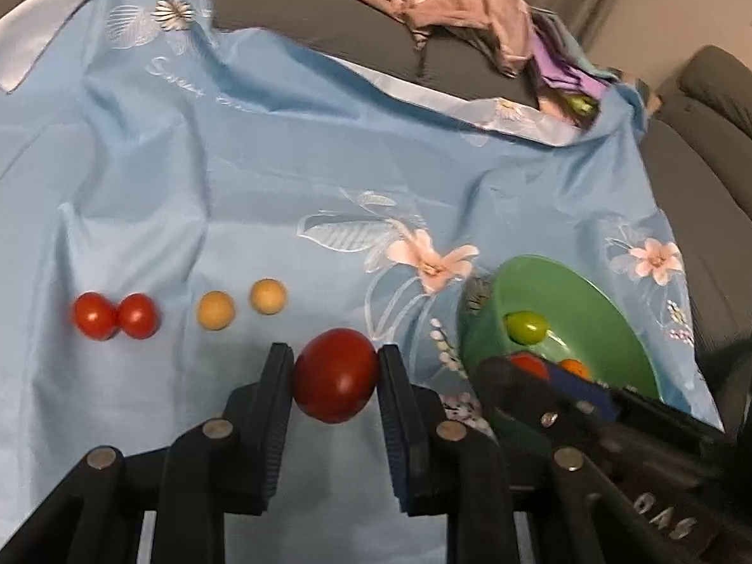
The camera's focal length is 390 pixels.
Query: which way does the green bowl at pixel (582,319) need to move to get to the red tomato at pixel (335,376)? left or right?
Result: Left
Query: Would getting the green bowl at pixel (582,319) to the red tomato at pixel (335,376) involve moving it closer to the camera or farther from the camera?
Result: Closer
Query: Assess: is the red tomato at pixel (335,376) narrow enough for a finger spread of 0.4 in? Answer yes or no.
Result: No
